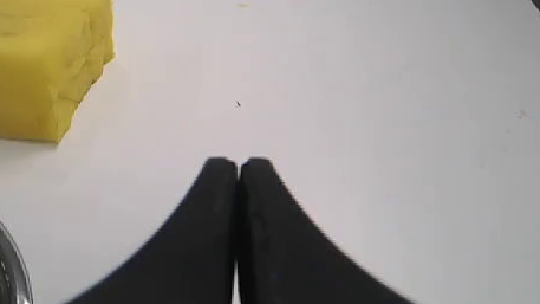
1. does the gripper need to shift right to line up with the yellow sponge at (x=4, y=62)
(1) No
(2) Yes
1
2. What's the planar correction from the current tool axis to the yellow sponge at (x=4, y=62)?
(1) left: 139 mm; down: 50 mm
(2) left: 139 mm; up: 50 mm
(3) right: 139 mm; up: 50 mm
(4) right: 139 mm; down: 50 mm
1
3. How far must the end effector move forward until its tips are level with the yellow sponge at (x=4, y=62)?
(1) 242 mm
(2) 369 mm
1
